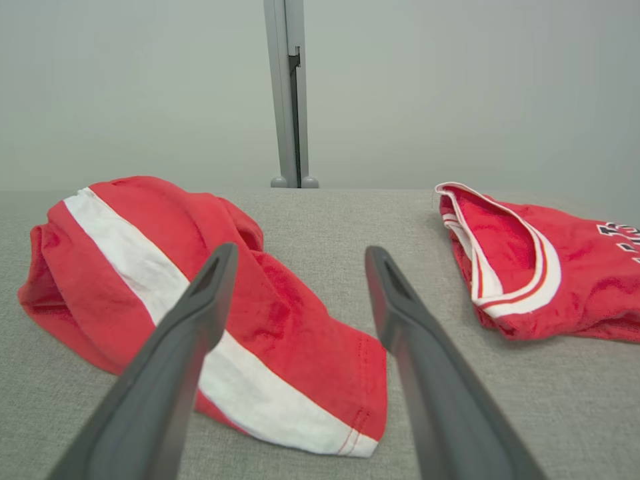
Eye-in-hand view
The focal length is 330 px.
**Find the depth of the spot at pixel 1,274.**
Its depth is about 295 millimeters.

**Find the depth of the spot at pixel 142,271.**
Its depth is about 204 millimeters.

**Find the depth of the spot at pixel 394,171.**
Its depth is about 707 millimeters.

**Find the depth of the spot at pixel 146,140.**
Its depth is about 713 millimeters.

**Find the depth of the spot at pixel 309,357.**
Its depth is about 193 millimeters.

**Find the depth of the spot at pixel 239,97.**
Its depth is about 640 millimeters.

